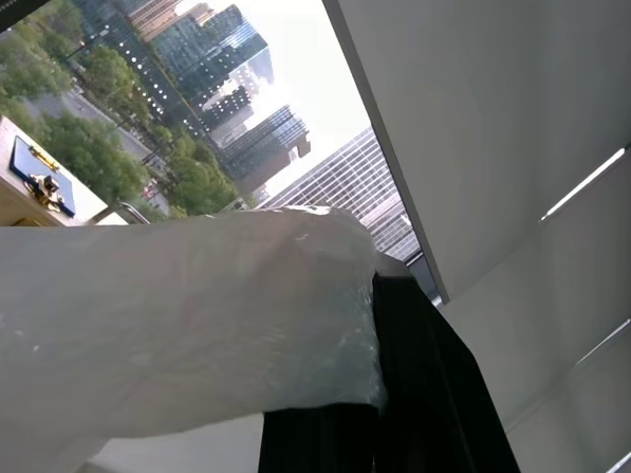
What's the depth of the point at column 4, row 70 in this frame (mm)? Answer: 859 mm
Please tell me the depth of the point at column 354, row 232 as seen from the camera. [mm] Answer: 75 mm
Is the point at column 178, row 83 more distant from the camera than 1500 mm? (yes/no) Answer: no
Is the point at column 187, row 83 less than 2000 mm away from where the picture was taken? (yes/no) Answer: yes
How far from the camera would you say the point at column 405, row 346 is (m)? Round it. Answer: 0.07 m
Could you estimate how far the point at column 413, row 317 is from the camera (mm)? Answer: 68 mm
